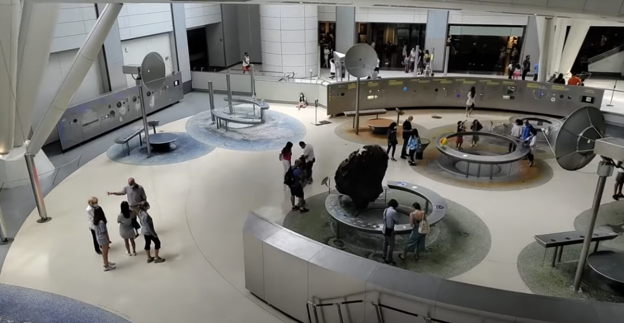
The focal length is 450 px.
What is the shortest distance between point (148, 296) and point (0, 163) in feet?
27.8

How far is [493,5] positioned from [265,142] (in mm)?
9547

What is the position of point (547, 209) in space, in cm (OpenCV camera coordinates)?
(644, 132, 1238)

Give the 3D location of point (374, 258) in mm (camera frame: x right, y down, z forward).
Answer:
(1383, 2155, 10078)

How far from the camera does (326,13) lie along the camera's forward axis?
3123 cm

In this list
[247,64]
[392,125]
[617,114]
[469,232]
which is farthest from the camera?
[247,64]

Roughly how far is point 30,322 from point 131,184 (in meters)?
3.51

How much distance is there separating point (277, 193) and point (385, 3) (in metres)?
9.02

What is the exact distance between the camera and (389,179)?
14.4 meters

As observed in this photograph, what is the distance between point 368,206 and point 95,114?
41.6ft

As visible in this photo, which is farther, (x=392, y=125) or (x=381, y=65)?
(x=381, y=65)

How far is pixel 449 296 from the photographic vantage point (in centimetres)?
641

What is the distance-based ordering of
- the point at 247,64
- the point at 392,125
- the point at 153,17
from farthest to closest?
the point at 247,64, the point at 153,17, the point at 392,125

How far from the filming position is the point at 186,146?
57.7 feet

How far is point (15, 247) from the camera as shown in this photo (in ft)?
35.2

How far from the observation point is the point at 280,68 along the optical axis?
2917cm

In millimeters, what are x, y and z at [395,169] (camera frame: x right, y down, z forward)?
(2813, 263, 15250)

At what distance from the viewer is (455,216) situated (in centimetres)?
1201

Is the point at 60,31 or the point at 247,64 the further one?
the point at 247,64

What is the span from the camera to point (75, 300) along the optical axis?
896 centimetres

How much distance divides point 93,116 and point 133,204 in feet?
30.6

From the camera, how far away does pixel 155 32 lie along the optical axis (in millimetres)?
23938

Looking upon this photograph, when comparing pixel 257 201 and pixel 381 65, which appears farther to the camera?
pixel 381 65
